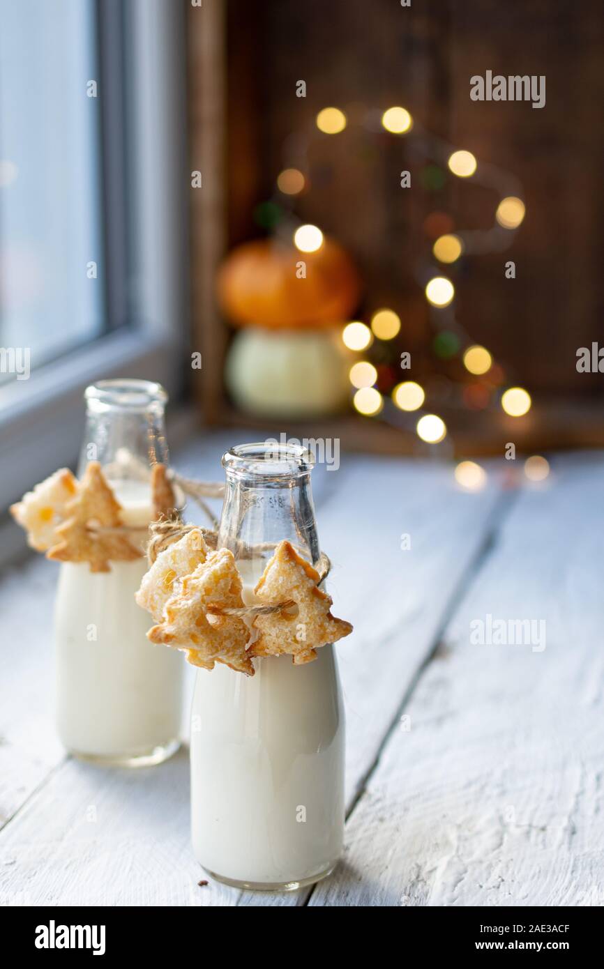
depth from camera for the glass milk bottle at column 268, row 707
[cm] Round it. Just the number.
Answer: 68
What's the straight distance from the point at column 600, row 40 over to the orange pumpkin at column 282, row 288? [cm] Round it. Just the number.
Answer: 30
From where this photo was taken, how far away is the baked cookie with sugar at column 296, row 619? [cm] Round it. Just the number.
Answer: 67
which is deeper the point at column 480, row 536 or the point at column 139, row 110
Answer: point at column 139, row 110
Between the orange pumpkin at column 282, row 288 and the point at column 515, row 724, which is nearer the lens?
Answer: point at column 515, row 724
